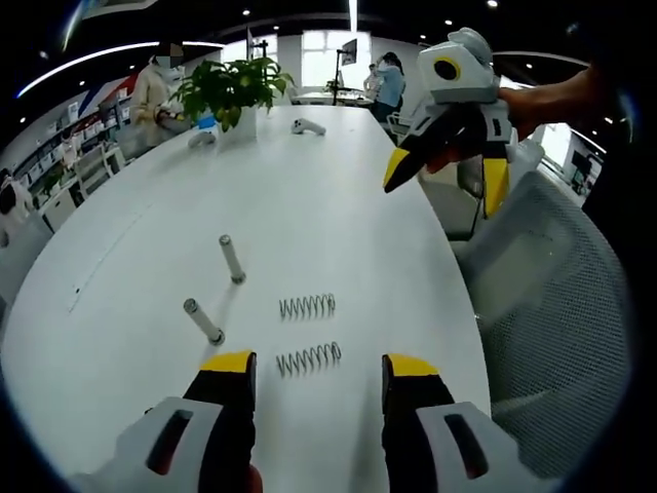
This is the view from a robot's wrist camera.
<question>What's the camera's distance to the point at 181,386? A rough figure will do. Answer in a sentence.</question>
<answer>Relative to the camera, the point at 181,386 sits at a depth of 14 cm.</answer>
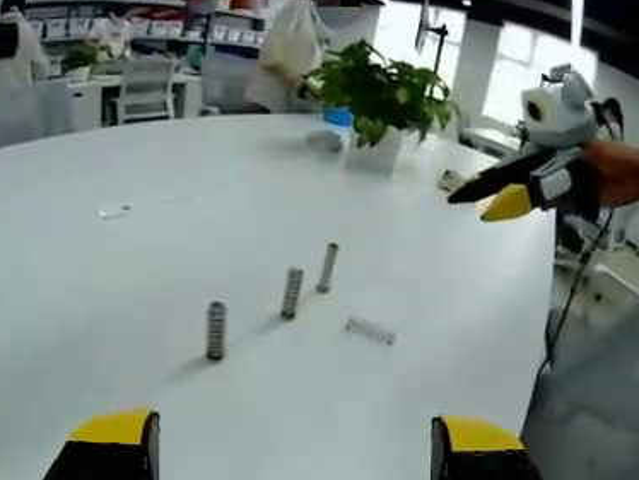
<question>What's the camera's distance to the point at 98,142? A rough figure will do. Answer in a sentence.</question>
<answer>Relative to the camera, the point at 98,142 sits at a depth of 80 cm.</answer>
